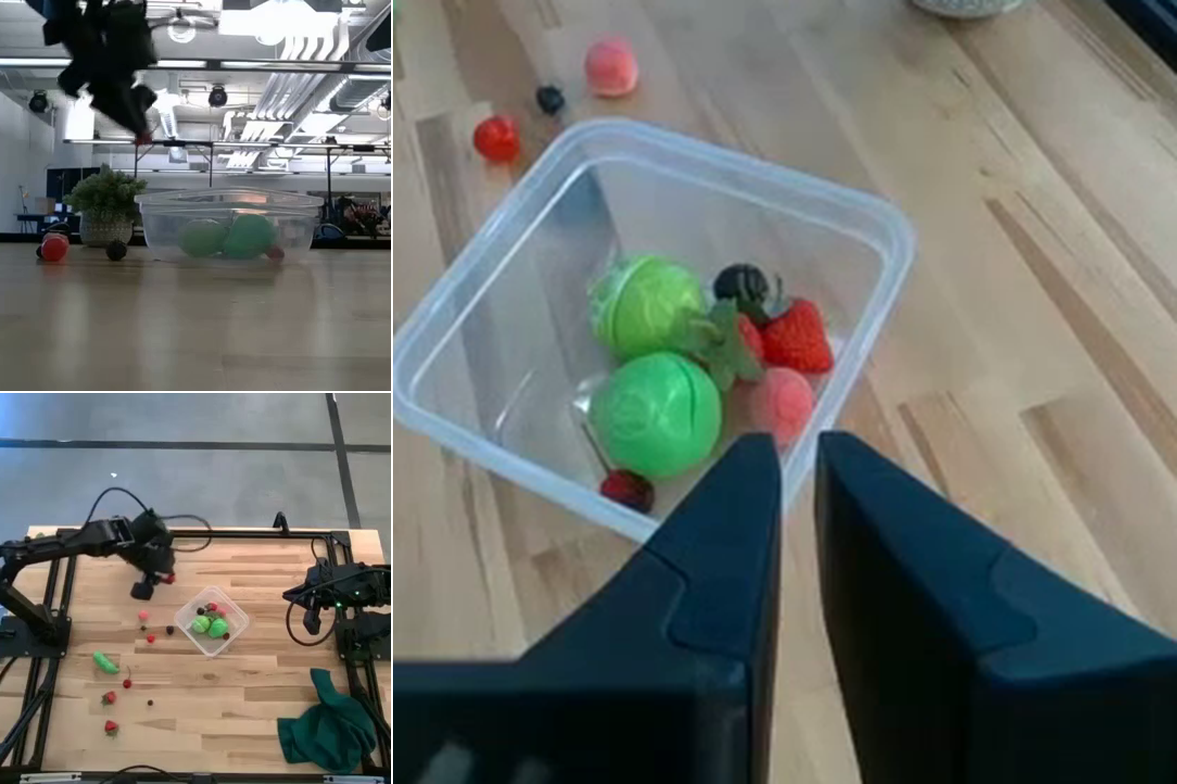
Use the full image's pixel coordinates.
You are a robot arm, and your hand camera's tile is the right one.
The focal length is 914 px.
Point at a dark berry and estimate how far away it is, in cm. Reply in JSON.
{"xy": [740, 287], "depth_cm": 40.1}
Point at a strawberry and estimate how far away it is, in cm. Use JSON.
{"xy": [796, 335], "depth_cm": 39.6}
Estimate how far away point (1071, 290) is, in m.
0.428
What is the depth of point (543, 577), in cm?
37.0
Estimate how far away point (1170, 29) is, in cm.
51.4
